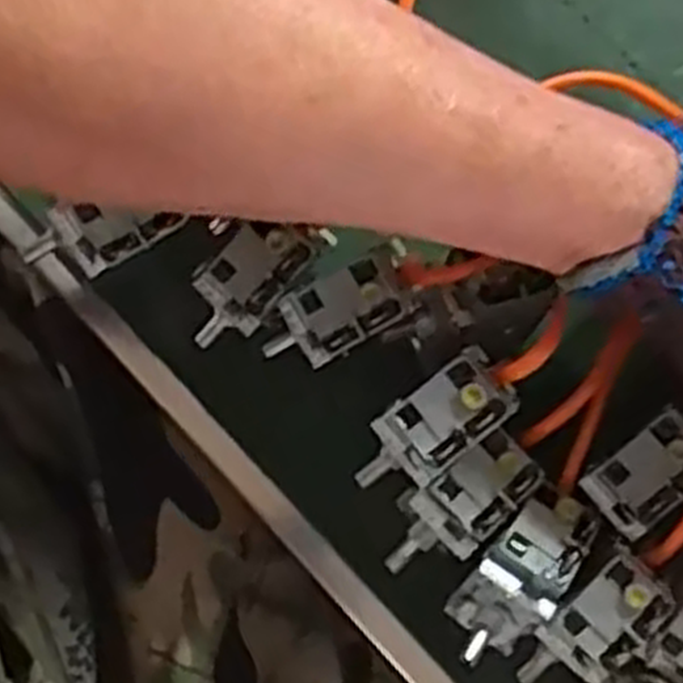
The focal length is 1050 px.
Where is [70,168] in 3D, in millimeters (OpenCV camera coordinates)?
(-71, -45, 273)

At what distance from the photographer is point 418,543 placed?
0.34 m

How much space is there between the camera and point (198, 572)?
0.40 meters

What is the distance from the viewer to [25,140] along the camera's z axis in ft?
0.86

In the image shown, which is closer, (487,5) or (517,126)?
(517,126)

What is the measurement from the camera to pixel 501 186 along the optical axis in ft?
0.90

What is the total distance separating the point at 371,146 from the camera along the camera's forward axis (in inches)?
10.49

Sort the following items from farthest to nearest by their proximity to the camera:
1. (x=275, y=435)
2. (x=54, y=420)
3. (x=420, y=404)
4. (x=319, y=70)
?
(x=54, y=420) > (x=275, y=435) > (x=420, y=404) > (x=319, y=70)

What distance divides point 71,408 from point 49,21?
21.6 cm

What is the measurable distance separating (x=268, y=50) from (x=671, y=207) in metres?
0.11

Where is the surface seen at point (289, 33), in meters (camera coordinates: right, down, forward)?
(-0.013, -0.075, 0.253)

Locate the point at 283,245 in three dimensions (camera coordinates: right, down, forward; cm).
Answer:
(-1.8, -3.0, 32.7)

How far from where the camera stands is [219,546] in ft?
1.34

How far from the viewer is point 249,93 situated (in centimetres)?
25.4

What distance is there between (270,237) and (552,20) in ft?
0.50

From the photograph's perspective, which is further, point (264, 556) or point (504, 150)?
point (264, 556)

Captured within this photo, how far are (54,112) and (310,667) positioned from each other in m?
0.26

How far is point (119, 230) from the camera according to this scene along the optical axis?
0.32 metres

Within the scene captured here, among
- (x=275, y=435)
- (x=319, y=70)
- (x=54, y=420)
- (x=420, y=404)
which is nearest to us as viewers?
(x=319, y=70)

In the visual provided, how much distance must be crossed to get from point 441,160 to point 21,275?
236 mm

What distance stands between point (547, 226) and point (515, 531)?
0.10 meters

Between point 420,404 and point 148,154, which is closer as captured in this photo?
point 148,154

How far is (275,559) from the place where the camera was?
444 millimetres
